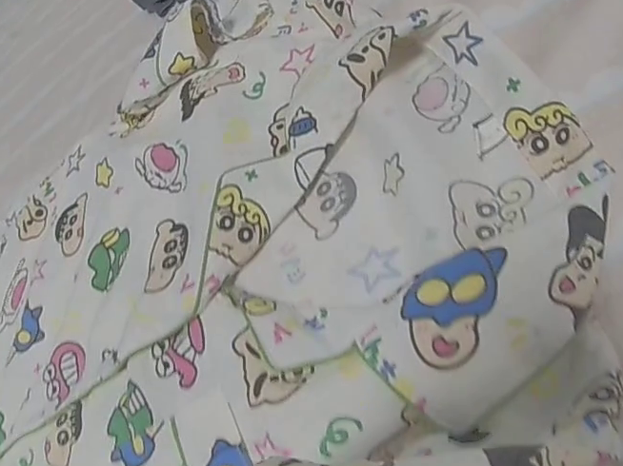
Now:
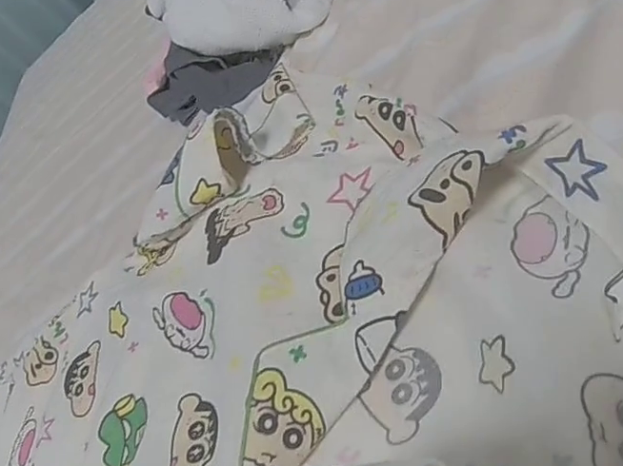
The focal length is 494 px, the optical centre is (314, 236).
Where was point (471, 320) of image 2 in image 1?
[378, 147]
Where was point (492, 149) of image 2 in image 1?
[401, 25]
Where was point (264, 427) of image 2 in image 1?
[224, 225]
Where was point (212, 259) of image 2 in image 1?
[186, 116]
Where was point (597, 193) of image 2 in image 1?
[477, 60]
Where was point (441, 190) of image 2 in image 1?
[362, 54]
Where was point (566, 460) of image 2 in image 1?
[434, 231]
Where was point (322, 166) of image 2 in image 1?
[277, 44]
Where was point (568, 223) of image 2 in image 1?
[456, 83]
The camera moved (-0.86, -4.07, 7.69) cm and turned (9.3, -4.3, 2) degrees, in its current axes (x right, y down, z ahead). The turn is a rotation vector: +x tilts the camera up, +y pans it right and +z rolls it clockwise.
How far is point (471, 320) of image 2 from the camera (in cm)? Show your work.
In image 1: (378, 147)
Lens distortion: small
Without the rotation = (378, 147) rotated by (-9.3, 4.3, -2) degrees = (413, 225)
Parallax in y = 225 - 320 = -95 px
Pixels from centre = 225 - 236 = -11 px
Depth = (focal length × move down - pixels from centre × move ahead) / parallax = (494 × (-4.07) - (-11) × 7.69) / (-95) = (-2010.58 - (-84.59)) / (-95) = -1925.99 / (-95) = 20.3 cm
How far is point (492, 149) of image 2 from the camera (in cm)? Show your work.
In image 1: (401, 25)
Lens distortion: too large to triangulate
Depth by eye ≈ 19.8 cm
